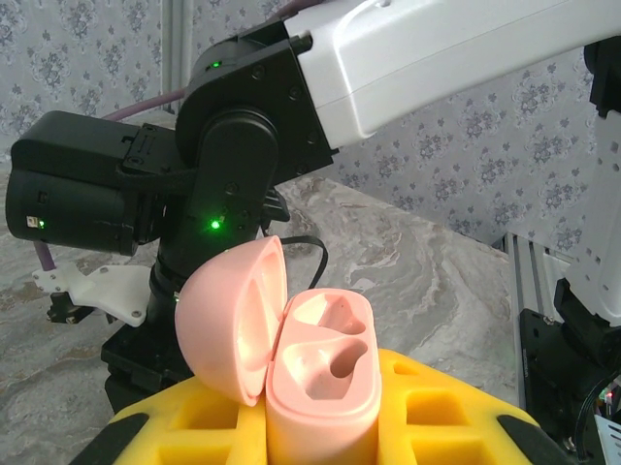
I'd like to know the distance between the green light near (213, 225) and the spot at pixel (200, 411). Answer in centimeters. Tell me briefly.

Looks like 12.8 cm.

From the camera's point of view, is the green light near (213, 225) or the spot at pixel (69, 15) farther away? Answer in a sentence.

It's the spot at pixel (69, 15).

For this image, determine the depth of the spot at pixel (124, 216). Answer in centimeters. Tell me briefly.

19.4 cm or so.

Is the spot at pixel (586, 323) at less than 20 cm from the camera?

no

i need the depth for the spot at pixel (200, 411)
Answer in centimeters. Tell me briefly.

Maybe 6.8 cm.

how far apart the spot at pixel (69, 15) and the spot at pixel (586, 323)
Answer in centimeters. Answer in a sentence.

They're about 76.8 cm apart.

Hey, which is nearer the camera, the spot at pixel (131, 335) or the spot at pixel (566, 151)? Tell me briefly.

Looks like the spot at pixel (131, 335).

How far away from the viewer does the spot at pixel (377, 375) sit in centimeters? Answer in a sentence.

The camera is 6.8 cm from the spot at pixel (377, 375).

